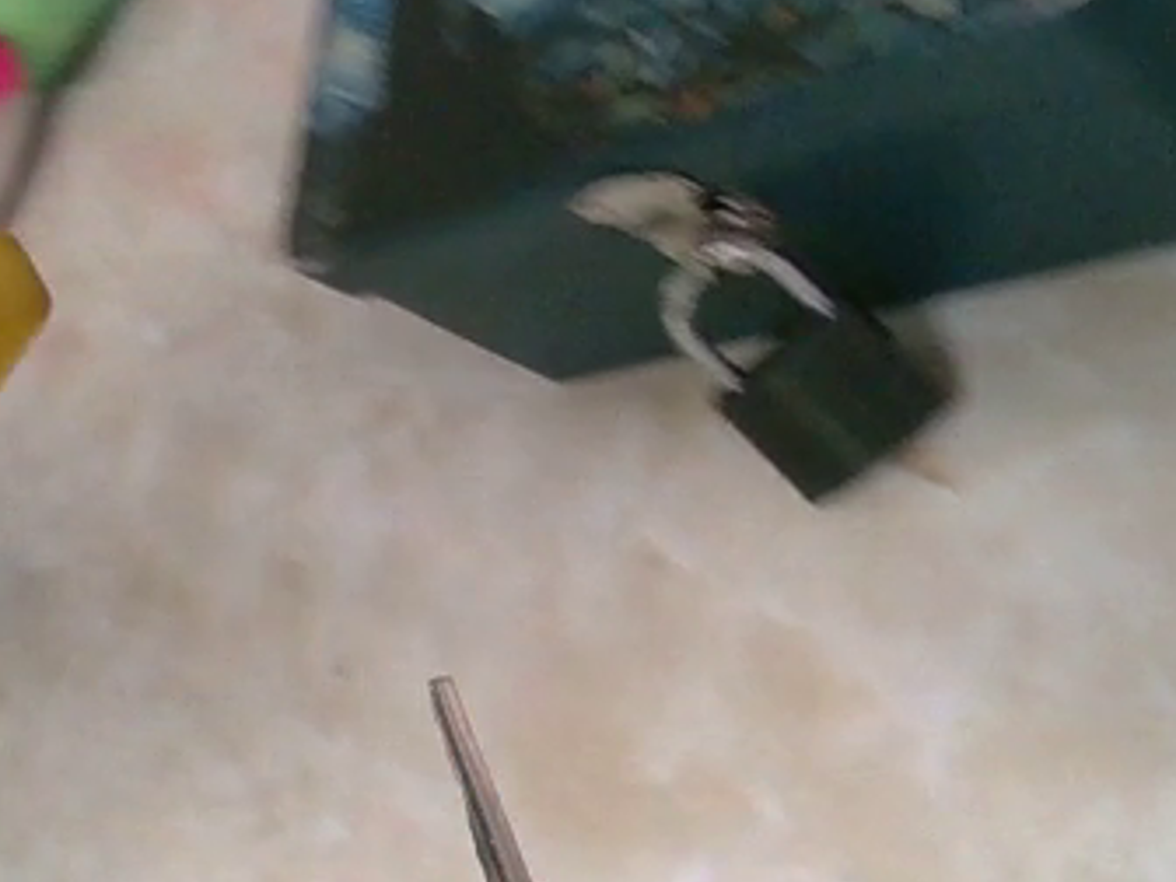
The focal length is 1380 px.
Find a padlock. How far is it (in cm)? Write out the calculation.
Pixel: (834, 397)
Edges: (697, 257), (890, 450)
Size in pixels = √((890 - 697)² + (450 - 257)²) = 273 px
Real size ≈ 4.8 cm
Depth = focal length × real size / size in pixels = 1380 × 4.8 / 273 = 24.3 cm
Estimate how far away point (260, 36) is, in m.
0.47
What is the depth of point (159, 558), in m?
0.42
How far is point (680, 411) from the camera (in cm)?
29.4
